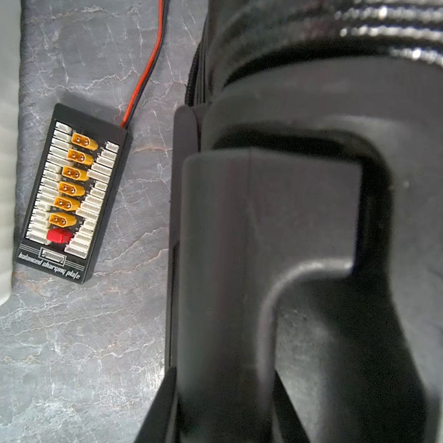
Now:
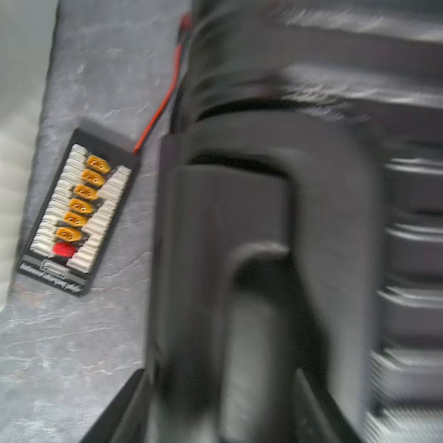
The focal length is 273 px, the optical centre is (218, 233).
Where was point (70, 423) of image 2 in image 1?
[87, 403]
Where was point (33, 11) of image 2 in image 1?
out of view
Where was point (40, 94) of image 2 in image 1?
[15, 69]
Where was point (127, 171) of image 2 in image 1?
[115, 147]
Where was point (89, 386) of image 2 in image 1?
[101, 369]
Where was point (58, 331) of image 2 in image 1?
[65, 317]
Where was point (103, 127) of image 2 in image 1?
[88, 100]
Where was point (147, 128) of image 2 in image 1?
[133, 97]
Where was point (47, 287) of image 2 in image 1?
[48, 275]
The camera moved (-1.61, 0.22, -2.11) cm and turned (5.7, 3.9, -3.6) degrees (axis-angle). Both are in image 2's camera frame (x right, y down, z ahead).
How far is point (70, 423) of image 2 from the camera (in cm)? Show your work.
Match in image 1: (87, 403)
Lens distortion: small, but non-square pixels can throw off triangulation
Depth ≈ 28.4 cm
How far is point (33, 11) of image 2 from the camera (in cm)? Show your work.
Match in image 1: out of view, so can't triangulate
Depth ≈ 21.7 cm
